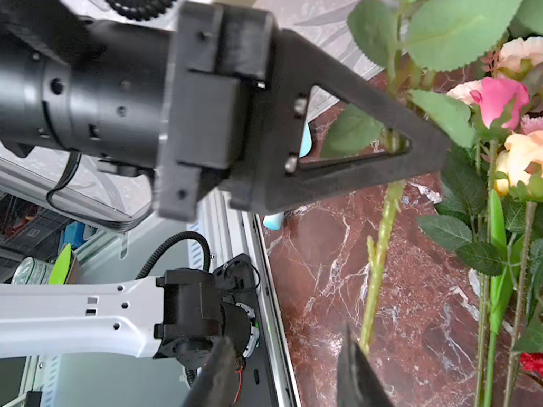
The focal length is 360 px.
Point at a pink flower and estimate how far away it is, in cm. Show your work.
Position in the image: (489, 93)
Edges: (485, 126), (490, 77)
Apparent span = sqrt((490 - 485)**2 + (126 - 77)**2) = 49 px
Real span ~ 4.8 cm
Distance = focal length * real span / apparent span = 360 * 4.8 / 49 = 35.3 cm
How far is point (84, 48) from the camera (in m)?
0.132
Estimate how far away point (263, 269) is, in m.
0.514
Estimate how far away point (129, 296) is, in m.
0.360
